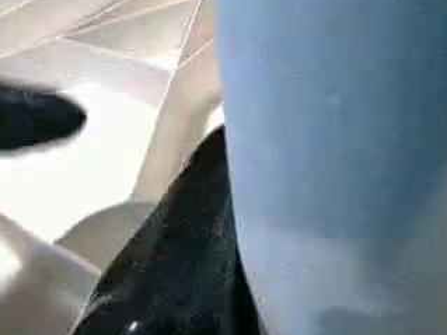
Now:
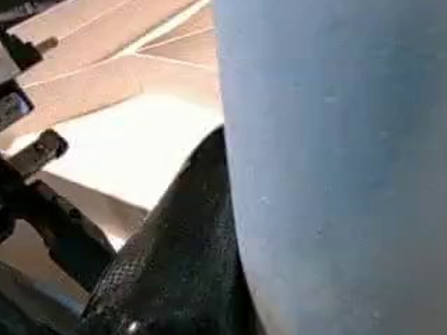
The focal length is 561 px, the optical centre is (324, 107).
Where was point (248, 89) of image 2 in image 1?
moved
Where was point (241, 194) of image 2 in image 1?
on the gripper
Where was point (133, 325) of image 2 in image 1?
on the gripper
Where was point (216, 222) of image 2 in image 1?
on the gripper
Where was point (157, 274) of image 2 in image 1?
on the gripper
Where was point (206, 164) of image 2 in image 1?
on the gripper
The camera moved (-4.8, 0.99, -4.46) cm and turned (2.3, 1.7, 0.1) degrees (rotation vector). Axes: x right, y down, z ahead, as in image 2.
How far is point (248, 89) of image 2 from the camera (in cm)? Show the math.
In image 1: it moved, so can't triangulate
Depth ≈ 5.5 cm
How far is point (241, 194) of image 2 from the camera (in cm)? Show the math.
In image 1: it moves with the camera, so can't triangulate
Depth ≈ 6.4 cm
